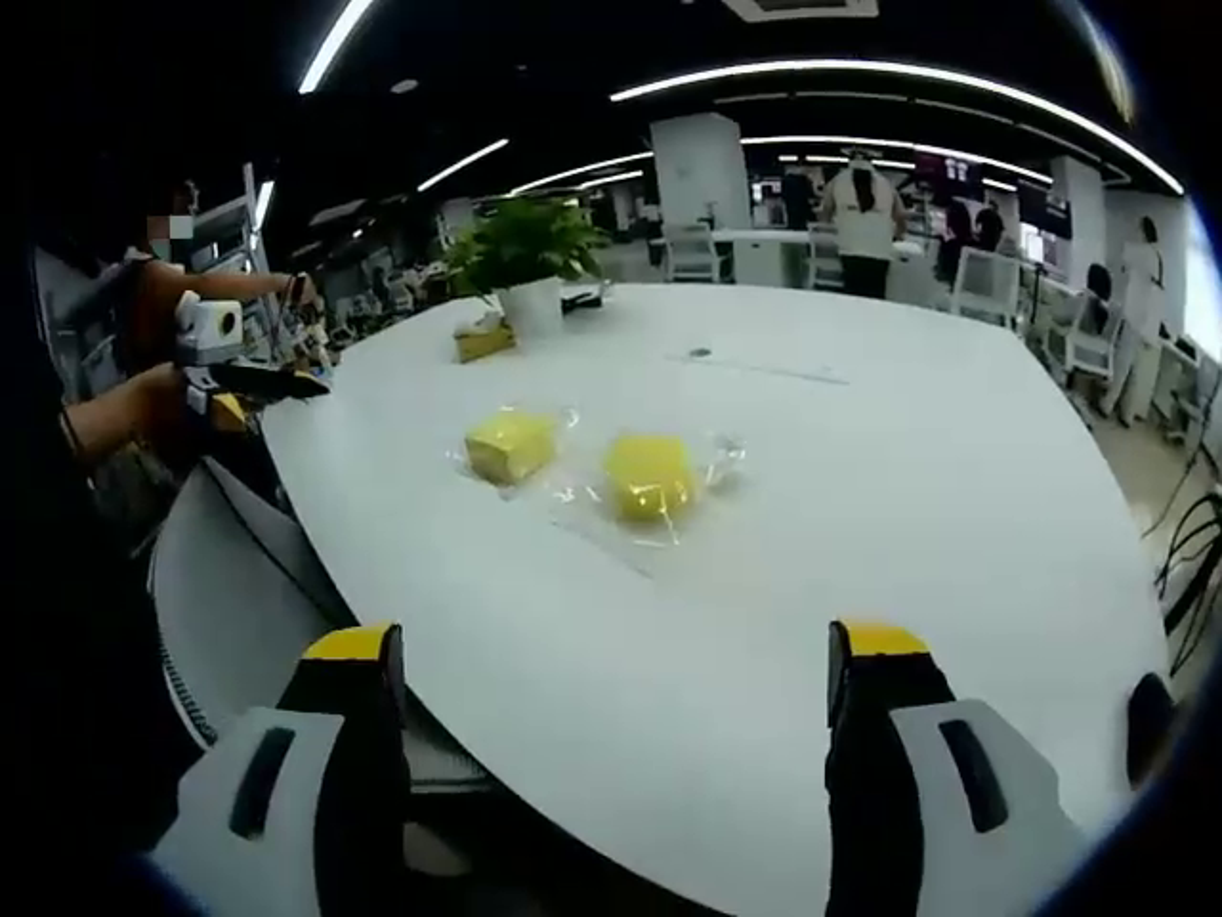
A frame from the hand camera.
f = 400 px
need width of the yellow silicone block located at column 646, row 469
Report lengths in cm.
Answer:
The yellow silicone block located at column 646, row 469: about 6.7cm.
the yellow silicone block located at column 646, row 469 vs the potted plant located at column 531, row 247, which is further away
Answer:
The farther one is the potted plant.
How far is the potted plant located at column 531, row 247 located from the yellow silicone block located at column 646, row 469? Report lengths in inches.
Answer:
About 25.9in.
